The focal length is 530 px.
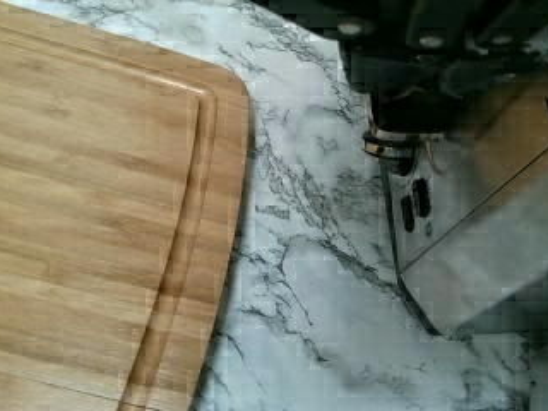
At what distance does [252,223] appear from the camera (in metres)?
0.263

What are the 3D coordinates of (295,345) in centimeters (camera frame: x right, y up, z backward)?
(1.0, -6.4, -24.1)

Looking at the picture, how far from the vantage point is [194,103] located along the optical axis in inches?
10.49

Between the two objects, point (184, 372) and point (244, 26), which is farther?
point (244, 26)

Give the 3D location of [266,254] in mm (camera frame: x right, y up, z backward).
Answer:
(-4, -24, -258)

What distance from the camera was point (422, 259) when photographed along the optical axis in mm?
209

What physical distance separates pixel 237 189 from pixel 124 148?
0.056 m

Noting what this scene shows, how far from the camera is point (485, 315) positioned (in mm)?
196

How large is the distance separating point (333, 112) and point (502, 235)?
0.154 m

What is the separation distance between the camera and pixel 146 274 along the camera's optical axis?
0.751 ft

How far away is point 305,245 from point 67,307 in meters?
0.109

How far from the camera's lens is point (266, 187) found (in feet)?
0.894

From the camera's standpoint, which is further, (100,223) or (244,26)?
(244,26)

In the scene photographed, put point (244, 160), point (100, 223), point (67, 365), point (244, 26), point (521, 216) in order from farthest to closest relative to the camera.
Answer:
point (244, 26)
point (244, 160)
point (100, 223)
point (67, 365)
point (521, 216)

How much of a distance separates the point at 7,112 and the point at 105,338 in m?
0.116

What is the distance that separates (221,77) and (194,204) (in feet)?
0.237

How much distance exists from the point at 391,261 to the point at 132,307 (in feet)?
0.410

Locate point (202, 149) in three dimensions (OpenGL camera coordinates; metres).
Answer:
(-0.034, 0.027, -0.258)

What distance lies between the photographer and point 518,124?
14.7cm

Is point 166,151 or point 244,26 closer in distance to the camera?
point 166,151

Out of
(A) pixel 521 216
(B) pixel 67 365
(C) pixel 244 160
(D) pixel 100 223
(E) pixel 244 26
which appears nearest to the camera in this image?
(A) pixel 521 216

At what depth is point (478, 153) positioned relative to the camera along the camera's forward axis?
0.168 m

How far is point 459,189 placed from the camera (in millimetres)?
180
